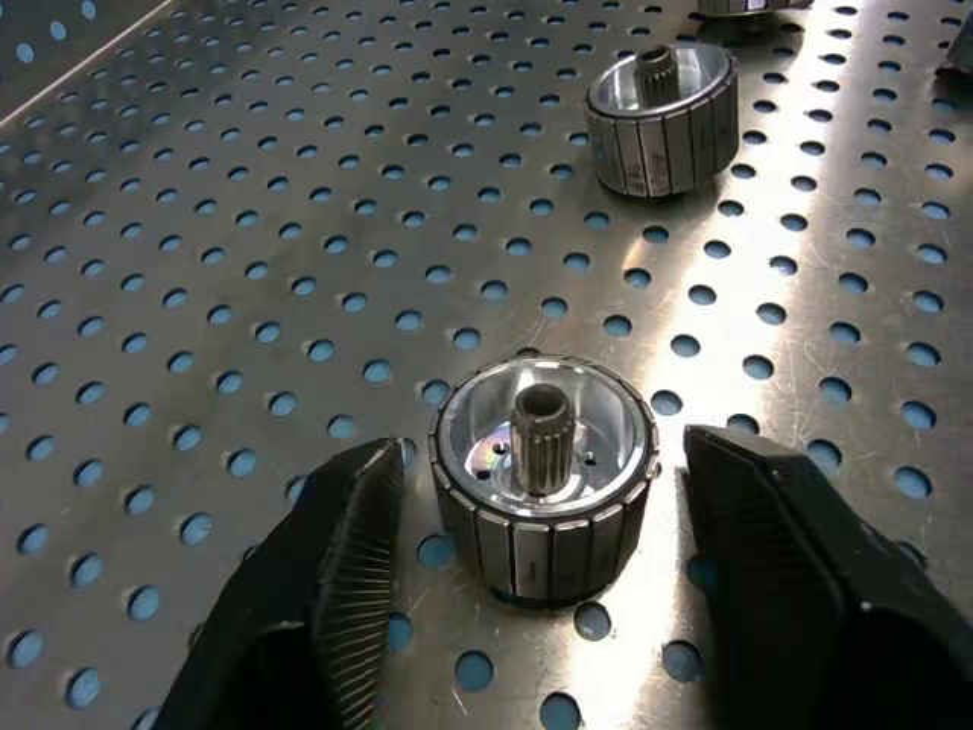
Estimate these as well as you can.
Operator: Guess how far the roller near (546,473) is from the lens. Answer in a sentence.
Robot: The distance between the lens and the roller near (546,473) is 3.5 in.
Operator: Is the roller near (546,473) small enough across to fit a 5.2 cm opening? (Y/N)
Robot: Y
